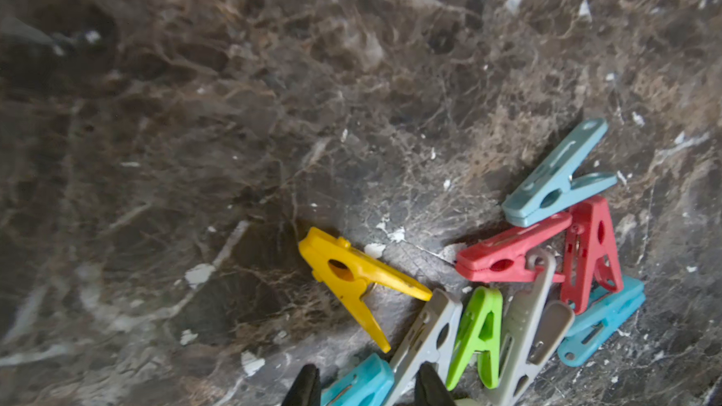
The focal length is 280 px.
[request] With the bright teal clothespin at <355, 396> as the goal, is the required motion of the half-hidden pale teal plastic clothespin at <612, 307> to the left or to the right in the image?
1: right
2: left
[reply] 2: left
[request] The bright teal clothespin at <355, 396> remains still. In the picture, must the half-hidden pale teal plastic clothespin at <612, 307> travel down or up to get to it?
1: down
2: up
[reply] 1: down
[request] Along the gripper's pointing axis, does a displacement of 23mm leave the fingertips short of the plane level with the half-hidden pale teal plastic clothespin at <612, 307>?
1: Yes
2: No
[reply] 1: Yes
